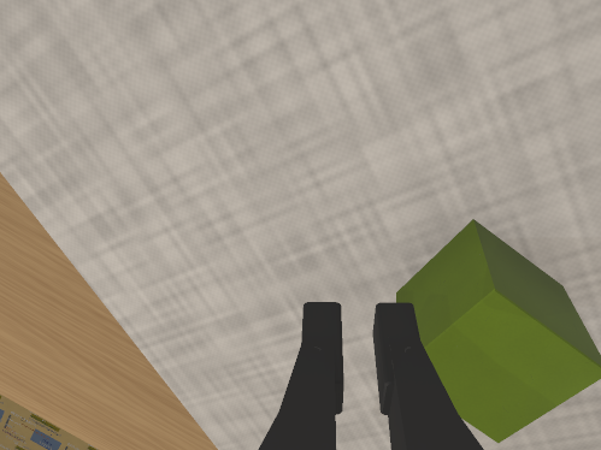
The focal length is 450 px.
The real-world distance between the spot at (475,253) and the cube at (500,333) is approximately 3.2 centimetres.
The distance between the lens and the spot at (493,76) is 16.1 centimetres.
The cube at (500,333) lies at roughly 15.2 centimetres from the camera.
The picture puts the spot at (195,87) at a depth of 18.7 centimetres.
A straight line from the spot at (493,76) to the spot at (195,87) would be 11.9 centimetres long.
